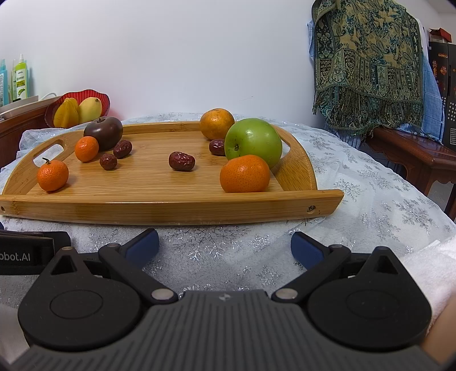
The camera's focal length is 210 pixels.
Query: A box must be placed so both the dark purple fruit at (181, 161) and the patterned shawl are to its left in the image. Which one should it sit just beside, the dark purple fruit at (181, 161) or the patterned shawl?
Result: The patterned shawl.
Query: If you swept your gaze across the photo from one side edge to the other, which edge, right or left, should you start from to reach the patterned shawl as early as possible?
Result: Right.
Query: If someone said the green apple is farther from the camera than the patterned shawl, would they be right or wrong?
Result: Wrong.
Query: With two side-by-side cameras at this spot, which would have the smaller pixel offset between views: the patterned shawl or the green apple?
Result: The patterned shawl.
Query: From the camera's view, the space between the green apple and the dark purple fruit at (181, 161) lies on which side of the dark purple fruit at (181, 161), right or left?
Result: Right.
